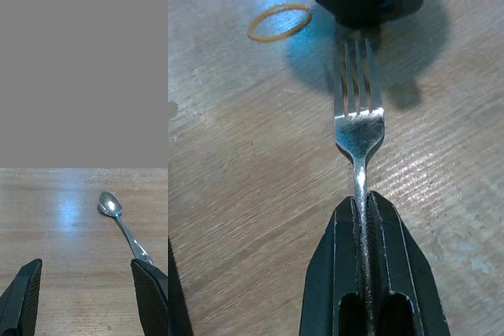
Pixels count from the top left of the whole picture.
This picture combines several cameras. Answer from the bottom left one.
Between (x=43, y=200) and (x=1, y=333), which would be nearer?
(x=1, y=333)

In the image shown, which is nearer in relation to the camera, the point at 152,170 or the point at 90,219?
the point at 90,219

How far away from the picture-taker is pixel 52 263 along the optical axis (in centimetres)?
24.0

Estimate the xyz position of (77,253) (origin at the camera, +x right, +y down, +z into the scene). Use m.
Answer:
(-0.008, 0.001, 0.260)

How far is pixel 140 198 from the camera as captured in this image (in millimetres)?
420

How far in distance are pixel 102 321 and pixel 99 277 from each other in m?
0.055

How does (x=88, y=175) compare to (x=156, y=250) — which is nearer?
(x=156, y=250)

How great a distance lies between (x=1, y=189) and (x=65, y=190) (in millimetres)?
130

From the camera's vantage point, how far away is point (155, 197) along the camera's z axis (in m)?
0.435

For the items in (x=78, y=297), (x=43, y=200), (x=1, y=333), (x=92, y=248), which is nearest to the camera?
(x=1, y=333)

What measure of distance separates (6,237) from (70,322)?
15.0cm

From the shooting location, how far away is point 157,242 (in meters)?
0.298

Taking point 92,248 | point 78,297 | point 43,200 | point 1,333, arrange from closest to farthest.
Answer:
1. point 1,333
2. point 78,297
3. point 92,248
4. point 43,200

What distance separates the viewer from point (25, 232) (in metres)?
0.286

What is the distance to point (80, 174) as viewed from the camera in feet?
1.688

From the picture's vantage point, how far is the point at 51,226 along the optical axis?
30.6cm

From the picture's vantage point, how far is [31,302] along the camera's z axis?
0.079 meters

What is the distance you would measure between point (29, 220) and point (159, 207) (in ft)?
0.780

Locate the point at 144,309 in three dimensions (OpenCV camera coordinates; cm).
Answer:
(2.5, 2.4, 9.1)

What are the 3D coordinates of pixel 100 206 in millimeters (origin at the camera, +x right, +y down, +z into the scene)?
(29, -81, 372)

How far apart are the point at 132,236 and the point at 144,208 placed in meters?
0.106

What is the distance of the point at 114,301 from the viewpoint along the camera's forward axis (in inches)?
8.16

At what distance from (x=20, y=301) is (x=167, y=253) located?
0.804ft
